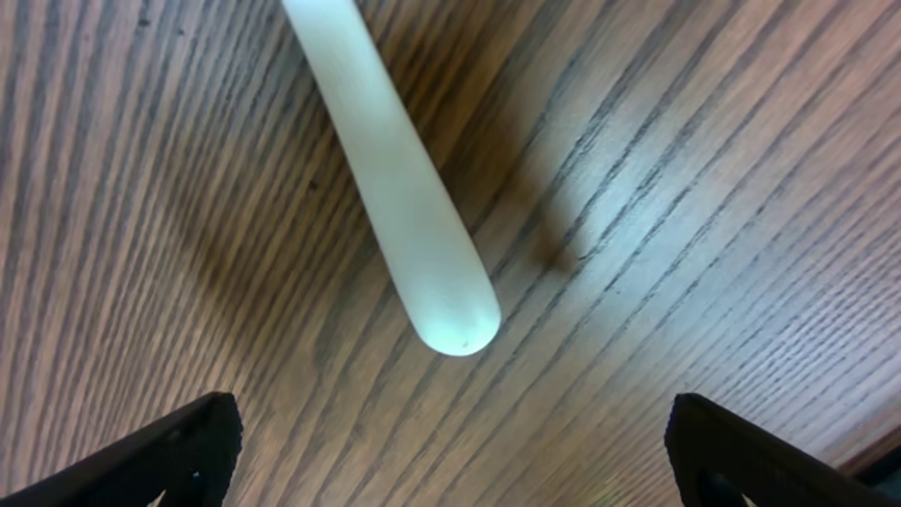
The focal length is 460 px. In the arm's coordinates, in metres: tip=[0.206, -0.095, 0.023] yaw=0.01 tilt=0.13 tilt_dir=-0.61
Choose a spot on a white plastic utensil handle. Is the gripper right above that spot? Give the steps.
White plastic utensil handle: at (437, 268)
Where the gripper would land: (435, 342)
Offset right in the picture ≈ 0.000 m
Offset up in the picture ≈ 0.023 m
Picture right, in the arm's axes = (cos(yaw), sin(yaw)) = (cos(0.01), sin(0.01)) = (1.000, 0.010)
Picture up, in the arm's axes = (-sin(yaw), cos(yaw)) = (-0.010, 1.000)
Move = offset right * picture right + offset up * picture up = 0.000 * (1.000, 0.010) + 0.023 * (-0.010, 1.000) = (0.000, 0.023) m
Target = tip + move = (0.206, -0.095) + (0.000, 0.023) = (0.206, -0.072) m
Distance to move = sqrt(0.000^2 + 0.023^2) = 0.023 m
Lined up (within 0.02 m)? 0.023 >= 0.02, so no
